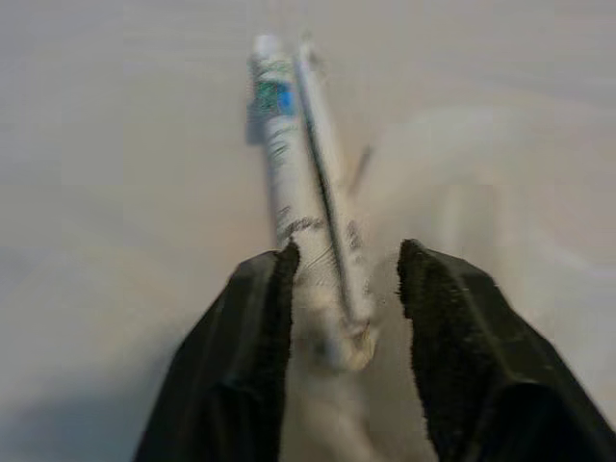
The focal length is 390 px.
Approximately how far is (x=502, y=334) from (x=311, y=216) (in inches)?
2.69

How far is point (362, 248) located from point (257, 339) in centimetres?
6.5

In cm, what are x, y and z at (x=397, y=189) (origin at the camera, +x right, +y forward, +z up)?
(3.2, 13.8, 1.3)

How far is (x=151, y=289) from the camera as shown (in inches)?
4.59

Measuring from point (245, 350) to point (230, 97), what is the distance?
128mm

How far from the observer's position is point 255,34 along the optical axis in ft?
0.647

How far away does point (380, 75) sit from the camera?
0.591ft

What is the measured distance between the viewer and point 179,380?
6.1cm

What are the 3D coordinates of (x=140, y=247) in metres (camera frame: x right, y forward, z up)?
(-0.054, 0.125, -0.007)

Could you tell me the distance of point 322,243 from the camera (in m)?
0.116

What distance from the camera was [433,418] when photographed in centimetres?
8.0

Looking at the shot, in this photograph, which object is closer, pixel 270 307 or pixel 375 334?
pixel 270 307

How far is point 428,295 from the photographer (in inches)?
3.29

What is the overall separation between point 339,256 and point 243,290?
1.73 inches

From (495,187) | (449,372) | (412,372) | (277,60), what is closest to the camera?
(449,372)

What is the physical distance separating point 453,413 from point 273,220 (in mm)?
80

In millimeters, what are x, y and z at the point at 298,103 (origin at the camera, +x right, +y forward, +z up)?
(-4, 157, 50)

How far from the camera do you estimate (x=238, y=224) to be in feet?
0.433

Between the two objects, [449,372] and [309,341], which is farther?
[309,341]

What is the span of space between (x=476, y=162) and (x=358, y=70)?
7.6 cm

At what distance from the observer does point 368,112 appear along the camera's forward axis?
6.37 inches

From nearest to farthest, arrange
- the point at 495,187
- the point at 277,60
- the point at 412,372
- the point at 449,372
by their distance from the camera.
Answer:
the point at 449,372
the point at 412,372
the point at 495,187
the point at 277,60

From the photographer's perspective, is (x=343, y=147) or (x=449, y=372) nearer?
(x=449, y=372)
